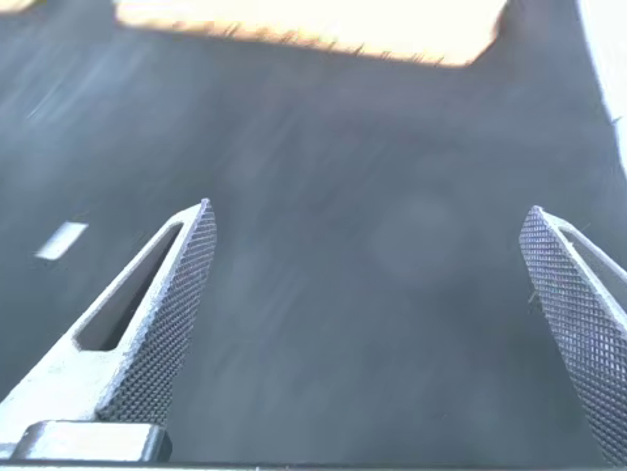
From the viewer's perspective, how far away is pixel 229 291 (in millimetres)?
337

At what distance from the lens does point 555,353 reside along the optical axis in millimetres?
308

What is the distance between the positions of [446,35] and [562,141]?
15.7cm

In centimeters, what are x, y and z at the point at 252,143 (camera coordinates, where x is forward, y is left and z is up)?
(40.0, 5.6, 8.6)

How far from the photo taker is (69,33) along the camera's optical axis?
465mm

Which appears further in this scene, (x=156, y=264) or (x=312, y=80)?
(x=312, y=80)

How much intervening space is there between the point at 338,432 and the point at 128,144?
30.9cm

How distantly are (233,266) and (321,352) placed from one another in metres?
0.10

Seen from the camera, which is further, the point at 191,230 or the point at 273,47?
the point at 273,47

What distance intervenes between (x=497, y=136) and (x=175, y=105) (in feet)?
1.03

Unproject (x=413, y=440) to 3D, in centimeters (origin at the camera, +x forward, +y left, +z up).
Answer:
(28.6, -6.9, -14.1)

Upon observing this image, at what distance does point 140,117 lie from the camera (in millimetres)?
414

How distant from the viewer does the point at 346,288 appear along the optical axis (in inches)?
13.23

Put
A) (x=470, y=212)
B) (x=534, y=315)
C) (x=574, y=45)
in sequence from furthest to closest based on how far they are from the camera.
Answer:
(x=574, y=45) > (x=470, y=212) > (x=534, y=315)

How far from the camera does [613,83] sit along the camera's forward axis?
435 mm

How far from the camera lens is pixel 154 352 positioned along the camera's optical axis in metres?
0.09

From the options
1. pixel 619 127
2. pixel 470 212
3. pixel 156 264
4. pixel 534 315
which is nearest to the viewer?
pixel 156 264

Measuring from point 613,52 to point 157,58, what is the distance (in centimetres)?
49.8

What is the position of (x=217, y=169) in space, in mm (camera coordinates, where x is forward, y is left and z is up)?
(388, 86, 59)

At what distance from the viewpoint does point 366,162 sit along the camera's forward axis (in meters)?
0.39

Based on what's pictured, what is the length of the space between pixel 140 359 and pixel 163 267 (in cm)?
2.5

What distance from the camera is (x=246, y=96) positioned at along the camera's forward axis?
1.398ft

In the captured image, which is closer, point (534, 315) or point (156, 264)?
point (156, 264)
